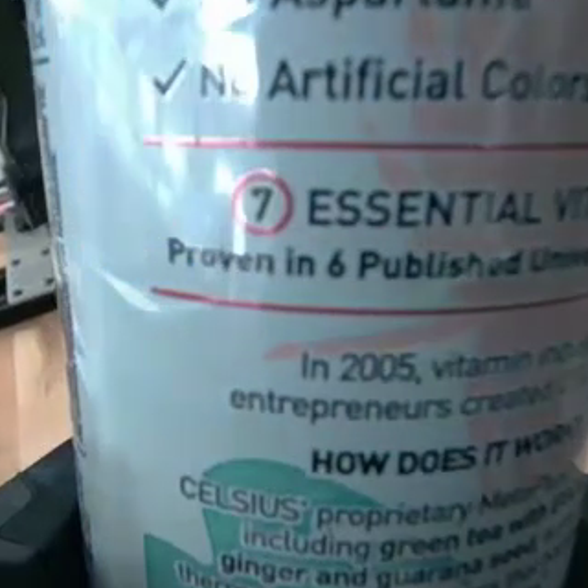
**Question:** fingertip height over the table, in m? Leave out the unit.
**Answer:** 0.245

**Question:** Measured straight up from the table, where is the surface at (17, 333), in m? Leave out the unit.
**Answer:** 0.000

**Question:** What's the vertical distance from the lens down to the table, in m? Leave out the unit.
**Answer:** 0.335

